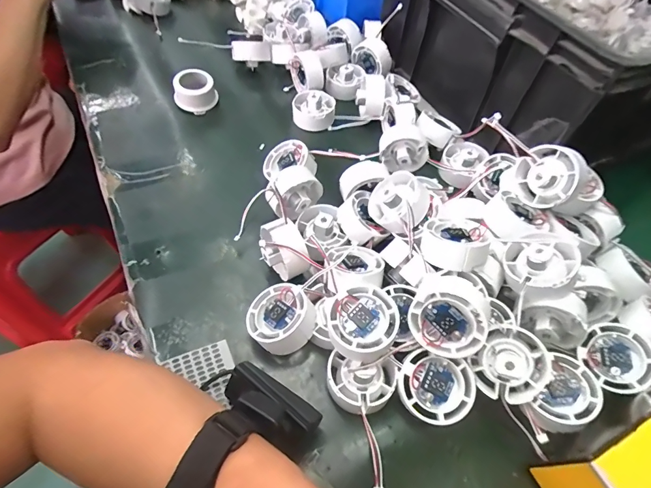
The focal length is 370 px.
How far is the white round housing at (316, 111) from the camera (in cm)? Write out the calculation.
Edges: (292, 110), (335, 110)
Physical size ≈ 5.5 cm
Size in the image = 335 − 292 = 43 px
Depth = focal length × physical size ÷ size in the image = 370 × 5.5 ÷ 43 = 47.3 cm
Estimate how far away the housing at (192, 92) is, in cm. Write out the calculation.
Edges: (195, 68), (195, 114)
Physical size ≈ 6.0 cm
Size in the image = 114 − 68 = 46 px
Depth = focal length × physical size ÷ size in the image = 370 × 6.0 ÷ 46 = 48.3 cm
